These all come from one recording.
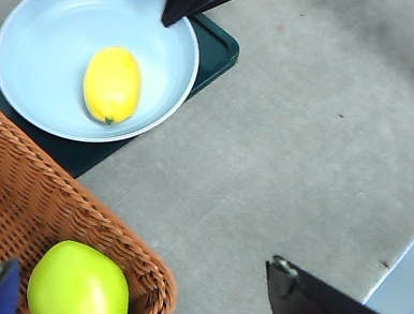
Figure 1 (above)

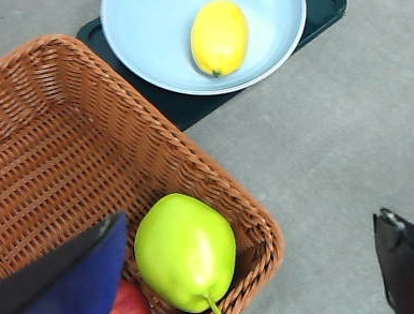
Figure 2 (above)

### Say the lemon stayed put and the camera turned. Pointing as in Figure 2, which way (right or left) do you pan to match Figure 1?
right

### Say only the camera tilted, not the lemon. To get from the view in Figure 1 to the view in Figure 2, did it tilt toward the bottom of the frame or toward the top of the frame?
toward the bottom of the frame

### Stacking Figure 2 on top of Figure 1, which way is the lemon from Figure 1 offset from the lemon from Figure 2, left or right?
left

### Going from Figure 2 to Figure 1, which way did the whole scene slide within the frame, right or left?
left

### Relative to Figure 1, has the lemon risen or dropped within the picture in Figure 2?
risen

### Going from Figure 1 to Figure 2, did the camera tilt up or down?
down

